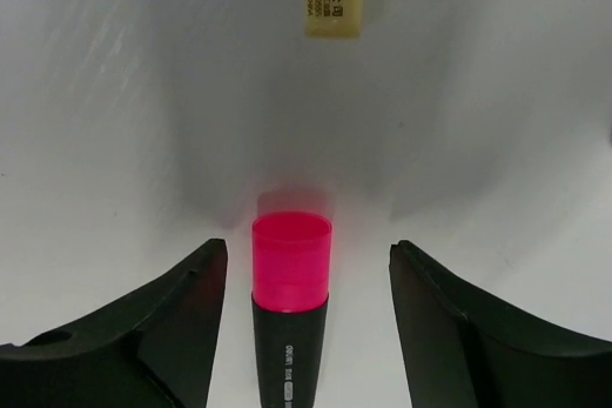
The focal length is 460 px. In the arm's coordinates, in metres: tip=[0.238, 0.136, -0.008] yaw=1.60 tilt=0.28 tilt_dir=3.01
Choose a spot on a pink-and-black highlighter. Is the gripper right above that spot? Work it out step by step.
Pink-and-black highlighter: at (290, 302)
Spot straight below the gripper: (306, 245)
Gap right in the image ≈ -0.006 m
Gap up in the image ≈ -0.022 m
Image right, in the arm's axes = (cos(yaw), sin(yaw)) = (cos(1.60), sin(1.60)) = (-0.029, 1.000)
Image up, in the arm's axes = (-sin(yaw), cos(yaw)) = (-1.000, -0.029)
Move = gap right * image right + gap up * image up = -0.006 * (-0.029, 1.000) + (-0.022) * (-1.000, -0.029) = (0.022, -0.005) m
Goal = tip + move = (0.238, 0.136) + (0.022, -0.005) = (0.260, 0.131) m
Distance to move = sqrt(0.022^2 + (-0.005)^2) = 0.023 m
Lined up (within 0.02 m)? 0.023 >= 0.02, so no
